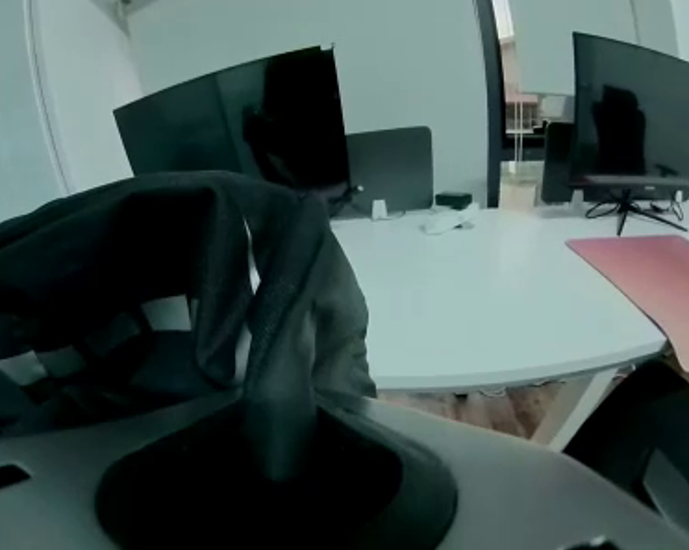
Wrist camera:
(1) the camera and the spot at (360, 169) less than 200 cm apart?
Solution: yes
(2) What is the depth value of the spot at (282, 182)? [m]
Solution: roughly 0.68 m
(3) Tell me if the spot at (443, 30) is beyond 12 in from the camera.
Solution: yes
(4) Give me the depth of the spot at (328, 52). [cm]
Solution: roughly 51 cm
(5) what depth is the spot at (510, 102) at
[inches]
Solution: roughly 35 in
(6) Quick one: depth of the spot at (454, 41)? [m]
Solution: roughly 0.75 m
